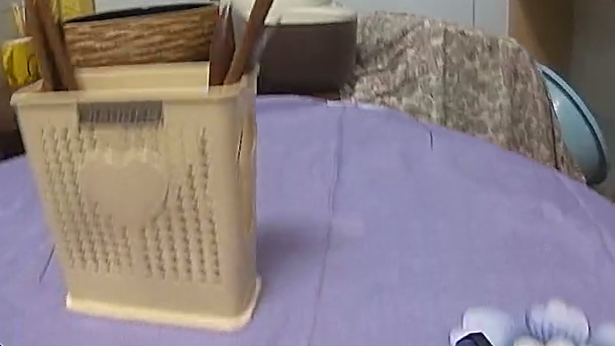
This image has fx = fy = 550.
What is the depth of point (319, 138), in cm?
63.7
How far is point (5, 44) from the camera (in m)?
1.236
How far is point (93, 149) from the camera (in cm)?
31.2
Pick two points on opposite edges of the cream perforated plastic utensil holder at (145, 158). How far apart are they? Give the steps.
Physical size ≈ 17.0 cm
Edges: (132, 66), (138, 319)
Size in the image = sqrt((138 - 132)^2 + (319 - 66)^2) = 253 px
